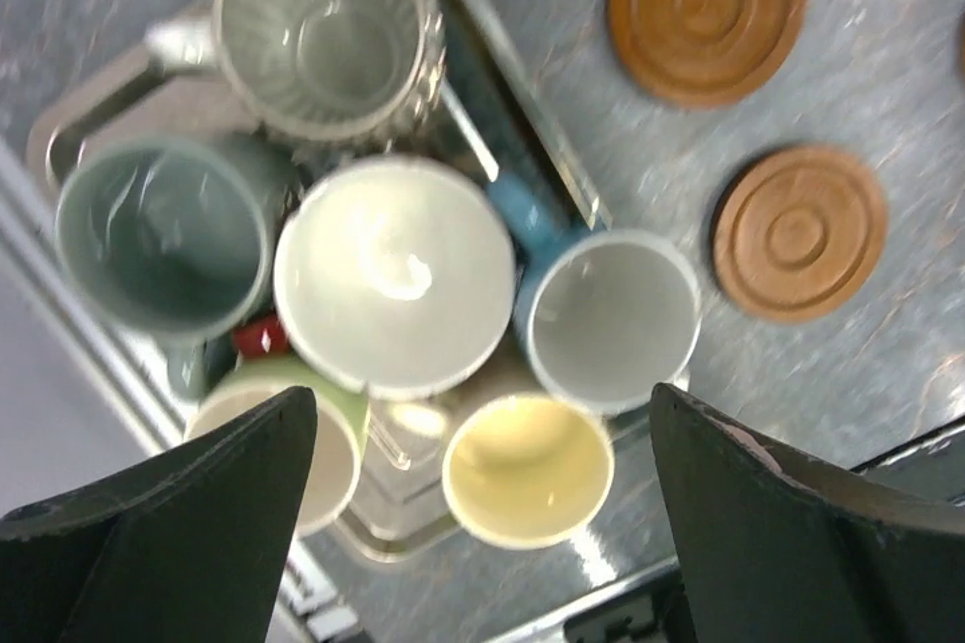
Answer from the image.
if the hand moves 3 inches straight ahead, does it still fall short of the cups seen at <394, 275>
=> Yep.
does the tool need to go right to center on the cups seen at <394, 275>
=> Nope.
